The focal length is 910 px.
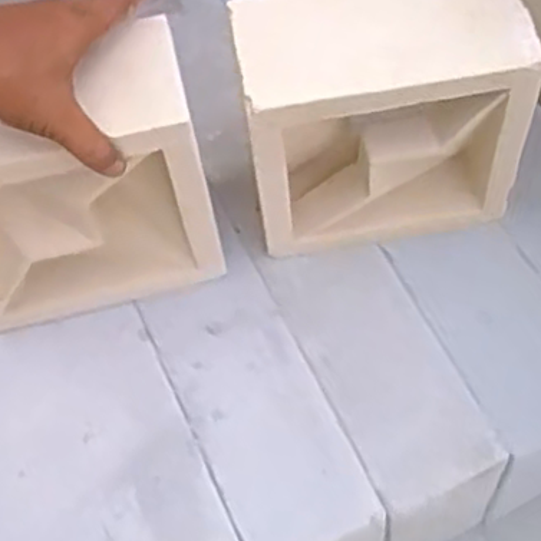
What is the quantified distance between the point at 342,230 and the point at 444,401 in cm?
15.8

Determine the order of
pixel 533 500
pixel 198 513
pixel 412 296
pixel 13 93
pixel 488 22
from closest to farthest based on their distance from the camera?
1. pixel 13 93
2. pixel 488 22
3. pixel 198 513
4. pixel 412 296
5. pixel 533 500

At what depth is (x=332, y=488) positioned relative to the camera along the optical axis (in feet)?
2.108

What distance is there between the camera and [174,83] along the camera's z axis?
0.571 metres

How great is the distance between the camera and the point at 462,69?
1.865ft

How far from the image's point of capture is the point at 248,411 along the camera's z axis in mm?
673

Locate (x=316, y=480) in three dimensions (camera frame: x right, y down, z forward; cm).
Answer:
(3.2, 14.6, 64.6)

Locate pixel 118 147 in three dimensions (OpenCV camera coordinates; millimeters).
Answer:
(-94, -77, 566)

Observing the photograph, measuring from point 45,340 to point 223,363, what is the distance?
5.55 inches

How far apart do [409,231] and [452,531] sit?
0.889ft

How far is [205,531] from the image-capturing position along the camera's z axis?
0.636 meters

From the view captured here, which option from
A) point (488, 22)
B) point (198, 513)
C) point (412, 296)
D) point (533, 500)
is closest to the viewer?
point (488, 22)

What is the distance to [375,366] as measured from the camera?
0.681 meters

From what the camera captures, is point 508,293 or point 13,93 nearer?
point 13,93

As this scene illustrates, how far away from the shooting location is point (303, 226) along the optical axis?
0.714m

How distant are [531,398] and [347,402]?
0.432ft

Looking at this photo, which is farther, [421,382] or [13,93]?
[421,382]

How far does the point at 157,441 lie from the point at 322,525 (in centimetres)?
13.3

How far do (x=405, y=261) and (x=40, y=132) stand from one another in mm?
317

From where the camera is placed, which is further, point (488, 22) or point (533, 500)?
point (533, 500)

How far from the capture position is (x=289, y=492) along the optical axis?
2.114 feet

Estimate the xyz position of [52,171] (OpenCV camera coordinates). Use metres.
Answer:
(-0.135, -0.062, 0.568)

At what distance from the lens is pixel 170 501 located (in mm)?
648
